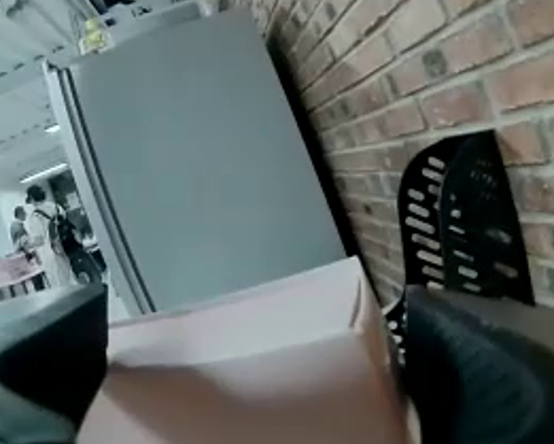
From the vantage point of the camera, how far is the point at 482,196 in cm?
33.1

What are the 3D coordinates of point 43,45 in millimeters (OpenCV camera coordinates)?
(-2265, -1580, 2297)

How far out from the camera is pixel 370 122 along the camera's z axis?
1.849 feet

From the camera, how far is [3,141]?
3.423 metres

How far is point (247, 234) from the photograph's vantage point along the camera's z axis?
0.764m

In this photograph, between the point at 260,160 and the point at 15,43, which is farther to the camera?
the point at 15,43

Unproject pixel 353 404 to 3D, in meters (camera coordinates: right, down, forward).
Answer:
(0.023, 0.056, 0.096)

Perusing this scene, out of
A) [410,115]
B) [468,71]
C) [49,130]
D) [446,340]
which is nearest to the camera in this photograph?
[446,340]

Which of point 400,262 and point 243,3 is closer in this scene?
point 400,262

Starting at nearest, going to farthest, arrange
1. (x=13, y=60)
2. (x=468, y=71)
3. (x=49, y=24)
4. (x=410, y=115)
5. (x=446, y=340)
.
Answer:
(x=446, y=340), (x=468, y=71), (x=410, y=115), (x=49, y=24), (x=13, y=60)

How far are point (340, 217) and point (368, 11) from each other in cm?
59.9

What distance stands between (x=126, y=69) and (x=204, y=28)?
21.7cm

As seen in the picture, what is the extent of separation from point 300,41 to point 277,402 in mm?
742

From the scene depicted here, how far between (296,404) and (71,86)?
2.635 feet

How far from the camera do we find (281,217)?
2.542ft

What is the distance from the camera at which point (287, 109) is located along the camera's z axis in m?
0.738

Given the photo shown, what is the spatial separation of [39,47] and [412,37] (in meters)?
3.437

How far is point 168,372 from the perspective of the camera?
10.2 cm

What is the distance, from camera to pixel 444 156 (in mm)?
395

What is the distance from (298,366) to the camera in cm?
9.6

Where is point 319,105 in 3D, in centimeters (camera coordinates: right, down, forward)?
(10.8, -28.3, 74.8)

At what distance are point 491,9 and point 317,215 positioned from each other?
1.956ft

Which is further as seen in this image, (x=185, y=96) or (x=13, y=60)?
(x=13, y=60)
